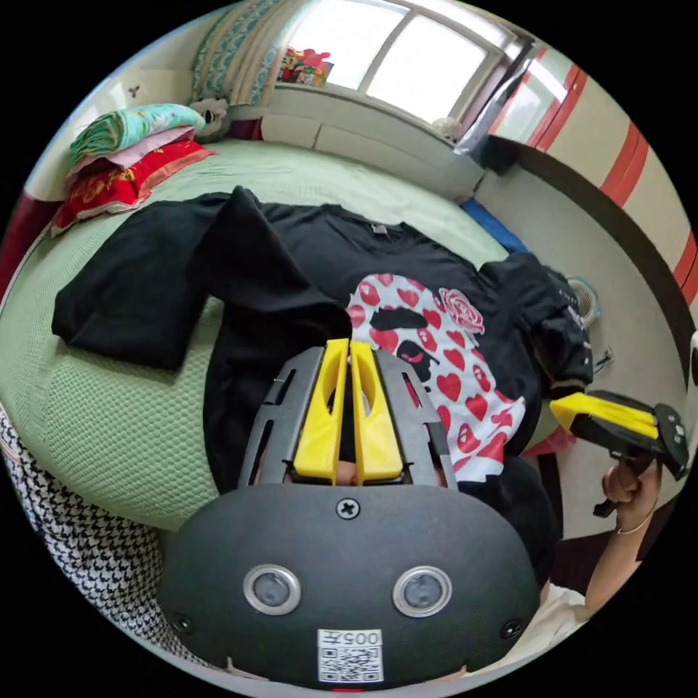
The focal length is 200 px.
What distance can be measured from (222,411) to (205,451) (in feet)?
0.13

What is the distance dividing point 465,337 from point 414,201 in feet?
2.43

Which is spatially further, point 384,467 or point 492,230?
point 492,230

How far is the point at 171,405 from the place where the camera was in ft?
0.43

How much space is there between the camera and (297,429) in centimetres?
7.2

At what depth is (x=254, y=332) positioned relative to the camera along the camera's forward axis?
0.576ft

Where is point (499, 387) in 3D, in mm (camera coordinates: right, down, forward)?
(225, 49, 259)

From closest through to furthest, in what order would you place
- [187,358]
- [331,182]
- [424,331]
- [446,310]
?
[187,358] → [424,331] → [446,310] → [331,182]

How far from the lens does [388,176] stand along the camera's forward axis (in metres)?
0.91

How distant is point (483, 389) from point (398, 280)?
8.17 inches

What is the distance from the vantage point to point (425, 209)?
66.9 cm

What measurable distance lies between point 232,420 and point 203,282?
0.14 m

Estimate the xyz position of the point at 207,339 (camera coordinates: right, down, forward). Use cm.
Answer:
(-14.0, -1.6, 16.8)

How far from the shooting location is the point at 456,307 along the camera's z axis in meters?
0.34

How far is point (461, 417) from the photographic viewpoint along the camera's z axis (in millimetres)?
216

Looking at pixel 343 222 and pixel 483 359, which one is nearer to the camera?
pixel 483 359

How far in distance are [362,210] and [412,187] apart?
87.0cm

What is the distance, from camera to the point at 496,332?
334mm

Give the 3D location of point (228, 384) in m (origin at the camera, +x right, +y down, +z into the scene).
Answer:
(-0.105, 0.025, 0.154)

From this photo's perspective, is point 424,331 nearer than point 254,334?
No

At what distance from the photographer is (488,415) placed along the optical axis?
0.23 m

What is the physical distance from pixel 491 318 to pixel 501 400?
0.18m

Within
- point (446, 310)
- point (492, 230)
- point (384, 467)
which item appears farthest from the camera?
point (492, 230)
